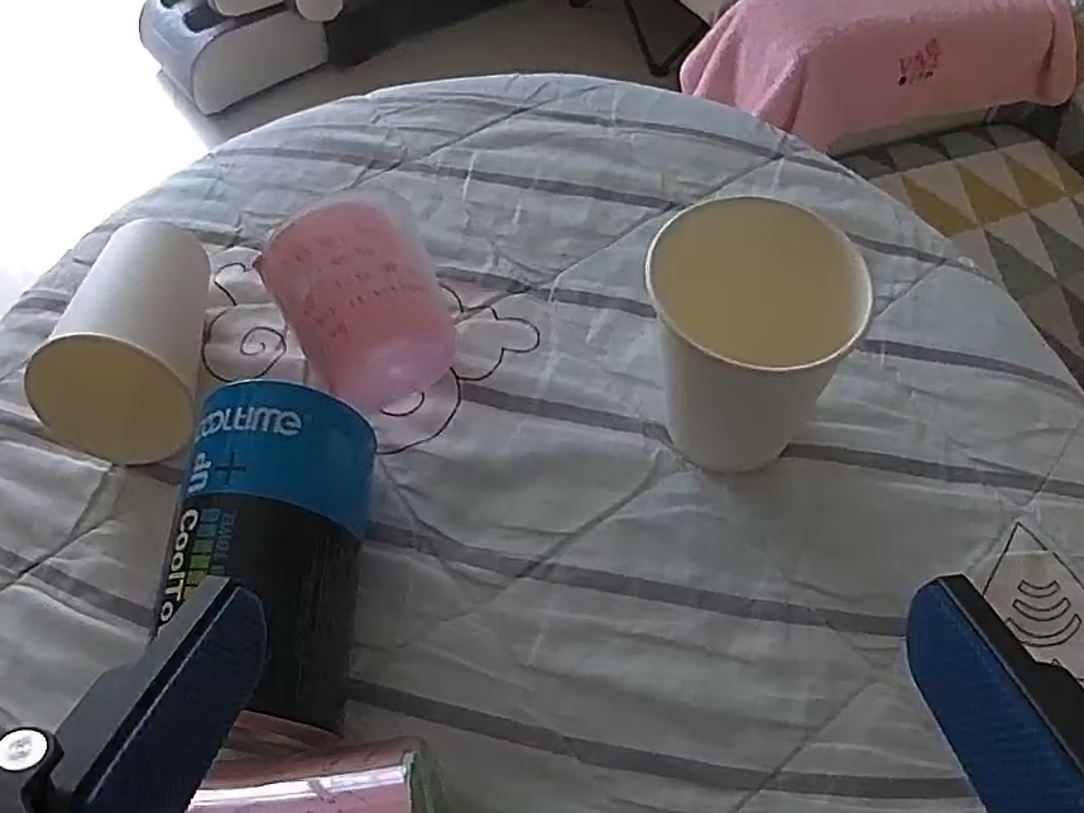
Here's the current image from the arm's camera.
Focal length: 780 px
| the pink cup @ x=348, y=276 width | 6 cm. |
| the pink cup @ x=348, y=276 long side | 8 cm. |
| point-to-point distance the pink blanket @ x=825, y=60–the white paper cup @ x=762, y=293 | 67 cm. |
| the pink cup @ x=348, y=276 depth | 28 cm. |
